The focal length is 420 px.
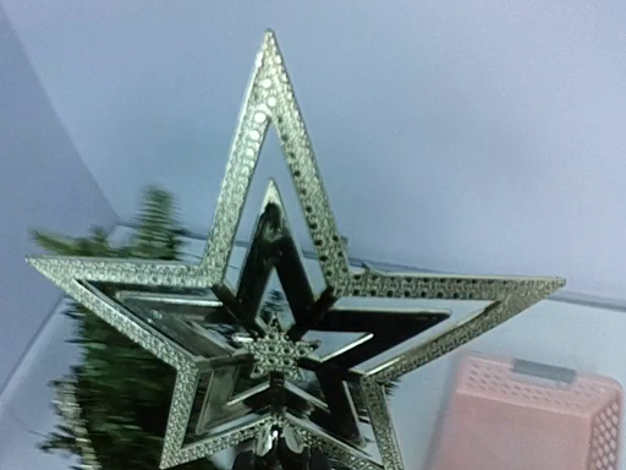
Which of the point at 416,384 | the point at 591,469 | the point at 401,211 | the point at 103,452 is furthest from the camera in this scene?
the point at 401,211

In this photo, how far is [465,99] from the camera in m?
0.42

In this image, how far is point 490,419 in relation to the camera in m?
0.46

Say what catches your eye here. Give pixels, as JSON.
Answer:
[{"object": "silver star", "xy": [287, 316]}]

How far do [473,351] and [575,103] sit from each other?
339mm

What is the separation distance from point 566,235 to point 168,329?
551mm

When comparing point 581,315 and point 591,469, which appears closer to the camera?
point 591,469

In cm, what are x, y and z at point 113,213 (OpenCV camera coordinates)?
(-42.0, -4.8, 81.8)

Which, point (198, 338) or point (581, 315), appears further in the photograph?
point (581, 315)

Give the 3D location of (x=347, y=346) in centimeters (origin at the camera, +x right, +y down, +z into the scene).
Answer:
(0.9, 2.8, 10.4)

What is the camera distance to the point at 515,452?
418 millimetres

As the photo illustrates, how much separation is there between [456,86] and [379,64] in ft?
0.28

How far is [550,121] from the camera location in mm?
403

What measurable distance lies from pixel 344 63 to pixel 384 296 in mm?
401

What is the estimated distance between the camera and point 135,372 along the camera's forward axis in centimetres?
18.1

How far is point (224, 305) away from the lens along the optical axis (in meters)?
0.10

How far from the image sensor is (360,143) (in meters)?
0.52

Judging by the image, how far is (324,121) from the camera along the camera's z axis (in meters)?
0.51
